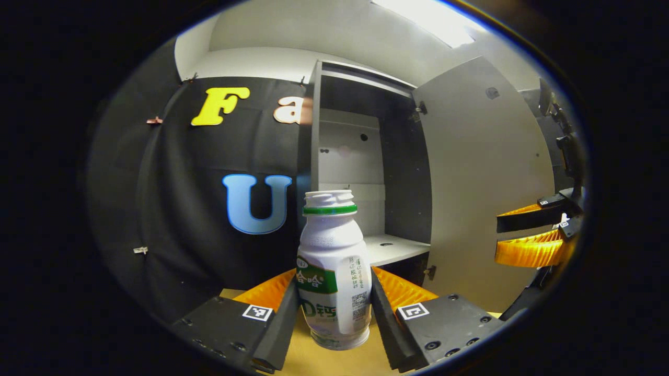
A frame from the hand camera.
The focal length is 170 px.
Which sits further from the lens, the surface at <227, 271> or the surface at <441, 131>?
Answer: The surface at <227, 271>.
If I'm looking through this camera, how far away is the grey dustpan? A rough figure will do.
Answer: I can't tell, because I don't see any grey dustpan.
Depth estimate for the surface at <245, 87>, please. A rough figure will do.
Answer: 73 cm.
